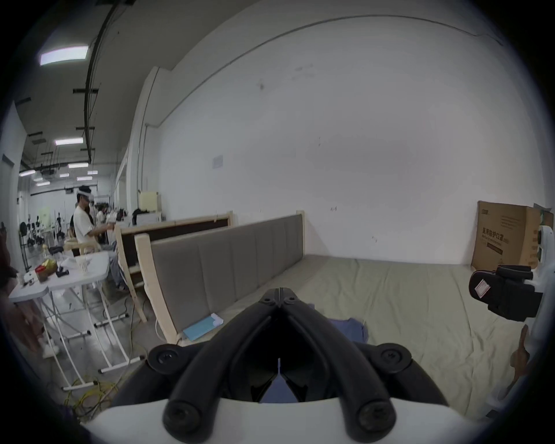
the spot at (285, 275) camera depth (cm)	100
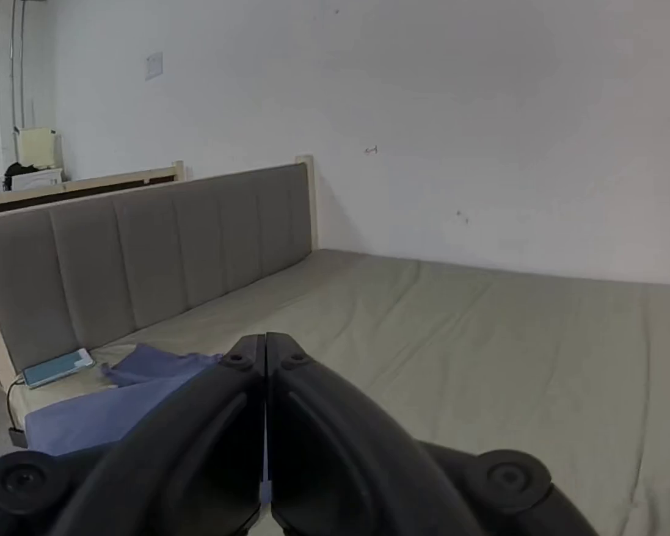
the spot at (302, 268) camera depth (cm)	122
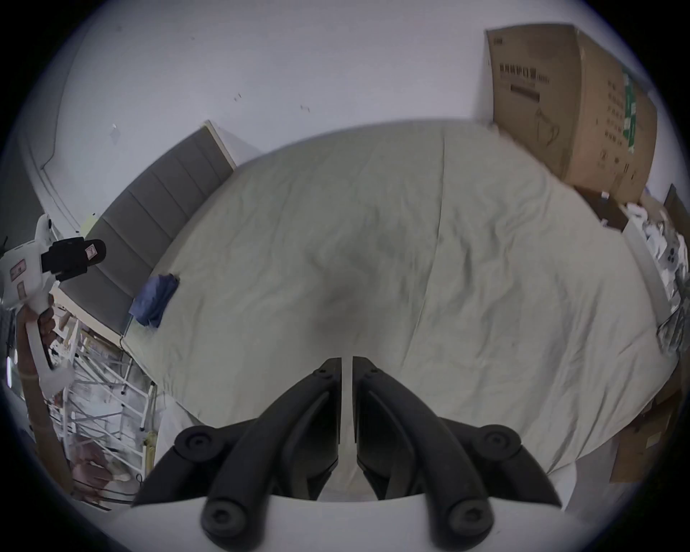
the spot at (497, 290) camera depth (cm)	24
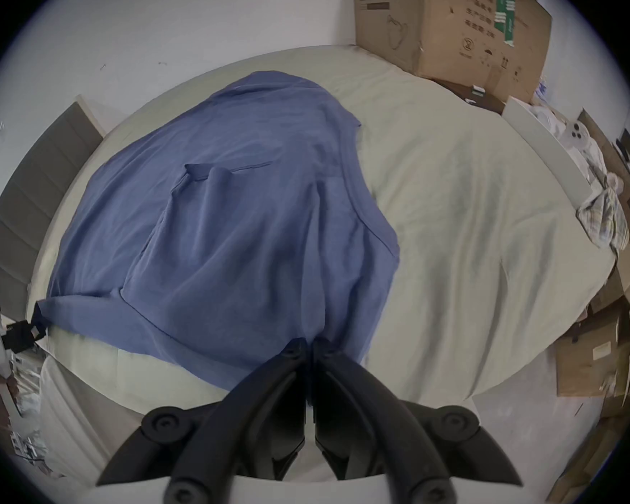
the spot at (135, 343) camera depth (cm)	16
